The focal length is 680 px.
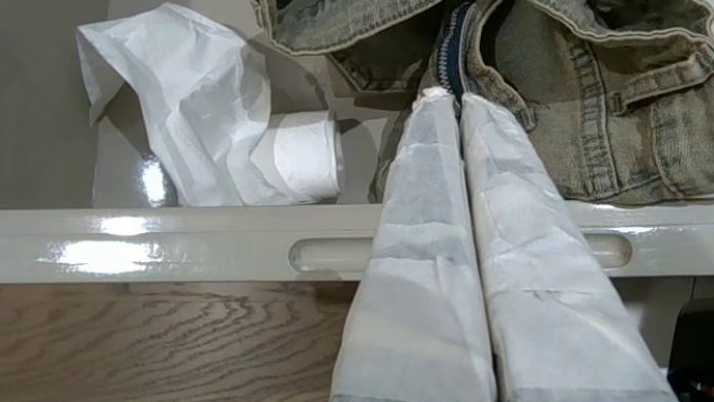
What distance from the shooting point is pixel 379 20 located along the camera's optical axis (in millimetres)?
322

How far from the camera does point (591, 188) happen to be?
290 mm

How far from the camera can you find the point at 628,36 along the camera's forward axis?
0.263 metres

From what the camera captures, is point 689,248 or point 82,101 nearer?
point 689,248

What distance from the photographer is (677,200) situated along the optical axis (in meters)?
0.285

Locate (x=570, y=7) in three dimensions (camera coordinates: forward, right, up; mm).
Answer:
(278, 91, 82)

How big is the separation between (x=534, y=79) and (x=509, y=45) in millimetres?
20

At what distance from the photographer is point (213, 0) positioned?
0.497m

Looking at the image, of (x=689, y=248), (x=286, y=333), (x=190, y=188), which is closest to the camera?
(x=689, y=248)

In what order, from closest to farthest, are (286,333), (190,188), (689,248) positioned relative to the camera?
(689,248) → (190,188) → (286,333)

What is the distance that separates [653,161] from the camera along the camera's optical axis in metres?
0.272

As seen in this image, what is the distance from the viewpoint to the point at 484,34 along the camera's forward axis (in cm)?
31.1

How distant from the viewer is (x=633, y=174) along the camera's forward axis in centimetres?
28.0

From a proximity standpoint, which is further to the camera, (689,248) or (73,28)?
(73,28)

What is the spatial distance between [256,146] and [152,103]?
0.064 meters

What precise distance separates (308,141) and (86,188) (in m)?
0.175

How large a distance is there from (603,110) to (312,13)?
0.149m

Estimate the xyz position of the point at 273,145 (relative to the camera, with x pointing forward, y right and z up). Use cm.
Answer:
(41.3, -5.0, 3.4)

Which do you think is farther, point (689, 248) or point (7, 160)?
point (7, 160)

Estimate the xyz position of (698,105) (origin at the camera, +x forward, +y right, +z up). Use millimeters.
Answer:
(259, 136, 38)

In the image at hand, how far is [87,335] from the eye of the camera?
2.895 ft

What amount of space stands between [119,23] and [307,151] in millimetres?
135

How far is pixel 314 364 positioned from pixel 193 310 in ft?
0.549
